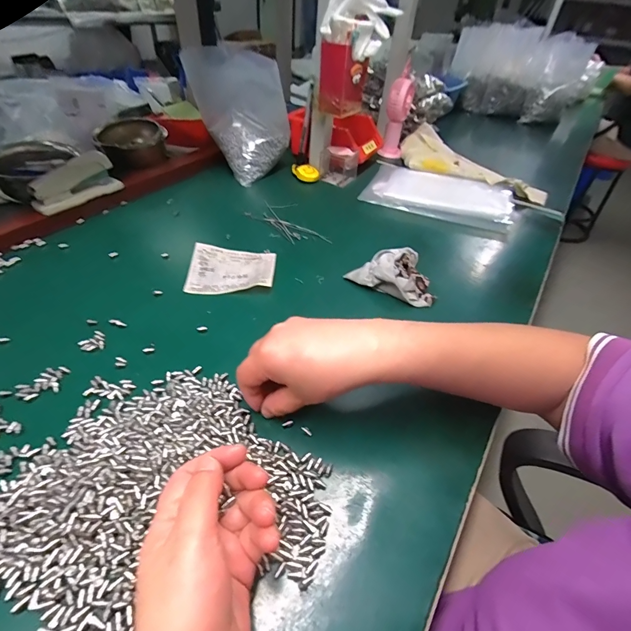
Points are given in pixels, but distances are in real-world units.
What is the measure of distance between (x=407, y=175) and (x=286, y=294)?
42.6 cm

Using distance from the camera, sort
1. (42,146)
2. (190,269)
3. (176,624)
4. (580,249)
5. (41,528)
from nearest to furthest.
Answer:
(176,624) < (41,528) < (190,269) < (42,146) < (580,249)

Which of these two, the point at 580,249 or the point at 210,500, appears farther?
the point at 580,249

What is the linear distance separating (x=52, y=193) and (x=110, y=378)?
0.34 metres

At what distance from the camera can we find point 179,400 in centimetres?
31.9

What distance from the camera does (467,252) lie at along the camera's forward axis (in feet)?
1.88

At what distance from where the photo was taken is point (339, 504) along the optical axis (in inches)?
10.69

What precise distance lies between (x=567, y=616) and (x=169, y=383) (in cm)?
32.9

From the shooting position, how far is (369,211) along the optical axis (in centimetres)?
63.3

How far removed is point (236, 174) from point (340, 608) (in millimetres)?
664

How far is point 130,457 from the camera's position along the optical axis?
0.27 metres

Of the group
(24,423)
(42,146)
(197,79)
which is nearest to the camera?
(24,423)

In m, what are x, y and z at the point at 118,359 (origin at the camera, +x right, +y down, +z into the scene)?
(-0.197, 0.044, 0.355)

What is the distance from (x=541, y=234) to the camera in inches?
23.88

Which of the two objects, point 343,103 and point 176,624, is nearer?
point 176,624

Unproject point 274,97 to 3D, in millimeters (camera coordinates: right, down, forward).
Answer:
(-69, -369, 599)

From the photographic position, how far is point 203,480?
0.21 meters

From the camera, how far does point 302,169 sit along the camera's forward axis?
693 mm

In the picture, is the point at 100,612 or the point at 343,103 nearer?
the point at 100,612

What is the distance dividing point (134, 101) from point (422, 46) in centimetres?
132.3

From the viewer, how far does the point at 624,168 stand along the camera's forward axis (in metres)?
1.89

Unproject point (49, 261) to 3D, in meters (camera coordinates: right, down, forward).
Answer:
(-0.348, -0.071, 0.464)

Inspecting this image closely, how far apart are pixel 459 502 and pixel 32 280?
1.705 feet
